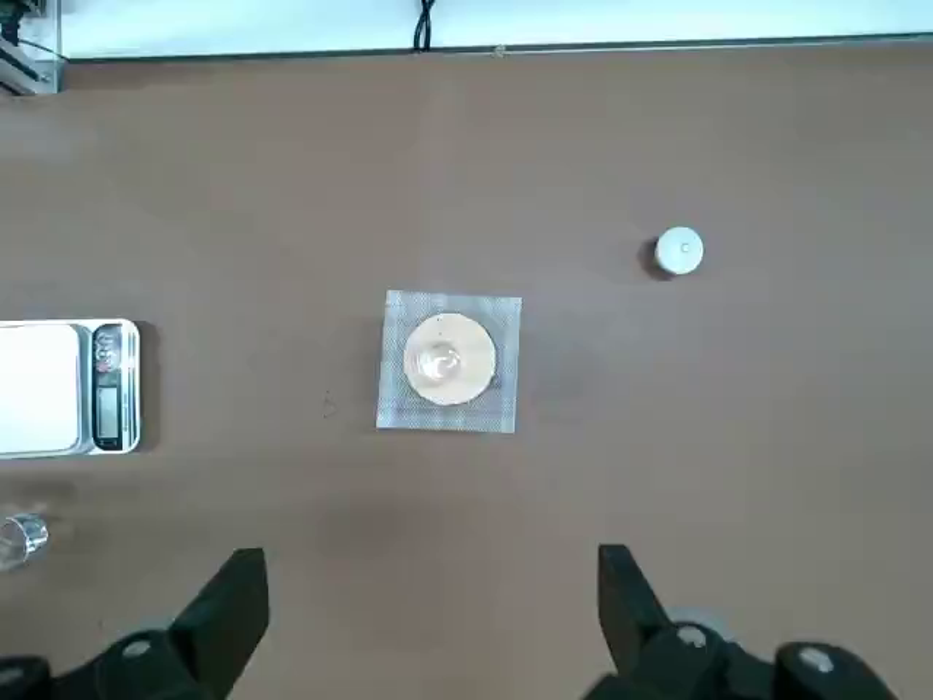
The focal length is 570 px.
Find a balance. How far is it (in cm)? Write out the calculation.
Location: (69, 372)
Edges: (70, 320), (70, 454)
Size in the image = 454 - 320 = 134 px
Real size ≈ 14.5 cm
Distance from the camera = focal length · real size / size in the image = 570 · 14.5 / 134 = 61.7 cm
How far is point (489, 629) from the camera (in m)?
0.634
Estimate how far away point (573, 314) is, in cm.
64.6
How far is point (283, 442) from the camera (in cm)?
63.7
